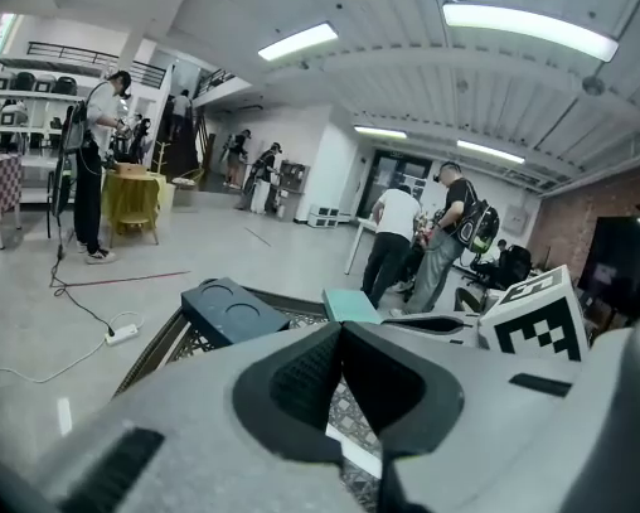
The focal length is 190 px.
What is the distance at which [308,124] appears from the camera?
3.844 metres

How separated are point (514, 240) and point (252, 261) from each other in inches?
226.59

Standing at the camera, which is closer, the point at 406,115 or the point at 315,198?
the point at 406,115

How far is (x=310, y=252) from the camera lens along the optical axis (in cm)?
298.3

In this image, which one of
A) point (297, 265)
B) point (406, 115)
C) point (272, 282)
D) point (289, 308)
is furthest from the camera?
point (406, 115)

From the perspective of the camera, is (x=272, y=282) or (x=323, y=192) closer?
(x=272, y=282)

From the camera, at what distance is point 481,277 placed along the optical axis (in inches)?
136.41

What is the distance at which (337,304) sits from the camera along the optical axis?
0.647 m

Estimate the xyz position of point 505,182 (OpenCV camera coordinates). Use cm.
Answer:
(462.4, -172.7, 322.5)

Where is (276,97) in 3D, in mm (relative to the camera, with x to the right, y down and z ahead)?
(-1186, -3887, 3744)

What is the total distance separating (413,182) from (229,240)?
4458 millimetres

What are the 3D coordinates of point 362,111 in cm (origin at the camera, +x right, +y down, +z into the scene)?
(90.3, -326.0, 347.5)

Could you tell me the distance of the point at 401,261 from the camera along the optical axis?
5.451 ft

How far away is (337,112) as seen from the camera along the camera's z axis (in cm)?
360.3

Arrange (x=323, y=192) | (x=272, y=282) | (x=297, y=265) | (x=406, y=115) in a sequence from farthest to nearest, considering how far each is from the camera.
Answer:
(x=323, y=192)
(x=406, y=115)
(x=297, y=265)
(x=272, y=282)

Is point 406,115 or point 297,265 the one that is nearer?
point 297,265

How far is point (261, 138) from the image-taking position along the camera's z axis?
184.04 inches

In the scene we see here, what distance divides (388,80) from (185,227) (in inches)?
148.03

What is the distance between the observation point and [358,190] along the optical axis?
17.131ft

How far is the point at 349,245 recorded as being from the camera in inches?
153.27

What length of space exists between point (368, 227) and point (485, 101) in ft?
8.326

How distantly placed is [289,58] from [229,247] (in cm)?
314.4

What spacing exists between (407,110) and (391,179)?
6.744 feet
